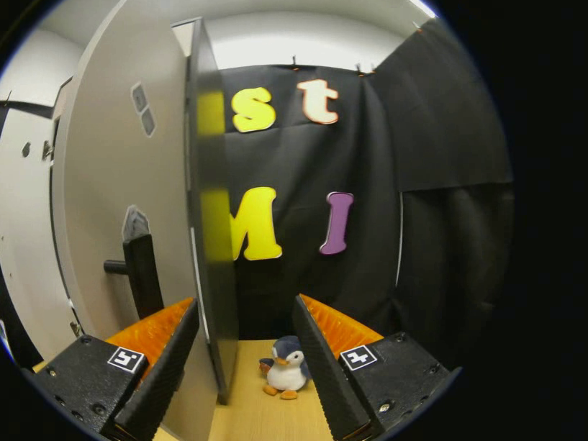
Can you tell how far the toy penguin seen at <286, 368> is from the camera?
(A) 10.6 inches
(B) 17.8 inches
B
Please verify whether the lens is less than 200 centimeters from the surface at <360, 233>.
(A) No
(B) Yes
B
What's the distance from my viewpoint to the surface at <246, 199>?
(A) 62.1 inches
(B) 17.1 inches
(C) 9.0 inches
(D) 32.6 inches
D
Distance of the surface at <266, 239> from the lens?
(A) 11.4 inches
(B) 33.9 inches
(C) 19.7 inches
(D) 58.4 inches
B
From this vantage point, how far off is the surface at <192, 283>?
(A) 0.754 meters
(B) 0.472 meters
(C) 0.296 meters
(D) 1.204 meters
C
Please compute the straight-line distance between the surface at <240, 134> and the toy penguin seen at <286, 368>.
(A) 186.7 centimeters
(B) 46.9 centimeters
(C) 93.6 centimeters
C
